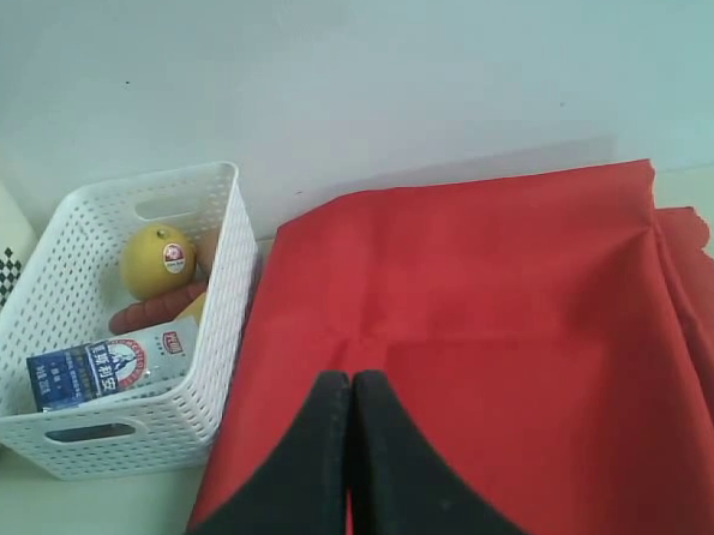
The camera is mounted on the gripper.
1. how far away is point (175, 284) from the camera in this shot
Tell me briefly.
The camera sees point (175, 284) at a depth of 0.452 metres.
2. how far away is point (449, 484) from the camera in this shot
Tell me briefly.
The camera sees point (449, 484) at a depth of 0.079 metres.
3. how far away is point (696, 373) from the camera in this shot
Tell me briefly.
The camera sees point (696, 373) at a depth of 0.337 metres.
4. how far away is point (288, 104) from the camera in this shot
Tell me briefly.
The camera sees point (288, 104) at a depth of 0.423 metres.
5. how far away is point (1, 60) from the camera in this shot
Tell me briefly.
The camera sees point (1, 60) at a depth of 0.396 metres.
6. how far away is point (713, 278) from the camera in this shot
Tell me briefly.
The camera sees point (713, 278) at a depth of 0.381 metres.
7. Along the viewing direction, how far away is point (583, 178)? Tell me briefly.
The range from the camera to point (583, 178) is 0.416 metres.
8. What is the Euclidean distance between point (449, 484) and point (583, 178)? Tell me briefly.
The Euclidean distance from point (449, 484) to point (583, 178) measures 0.379 metres.
